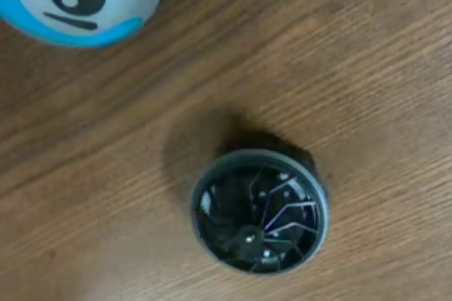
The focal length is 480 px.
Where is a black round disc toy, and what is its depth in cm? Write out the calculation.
Pixel: (260, 197)
Edge pixels: (193, 211), (328, 211)
Size in the image = 328 - 193 = 135 px
Real size ≈ 5.0 cm
Depth = focal length · real size / size in the image = 480 · 5.0 / 135 = 17.8 cm
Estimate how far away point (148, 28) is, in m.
0.179
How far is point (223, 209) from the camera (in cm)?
17.8
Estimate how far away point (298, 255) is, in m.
0.183
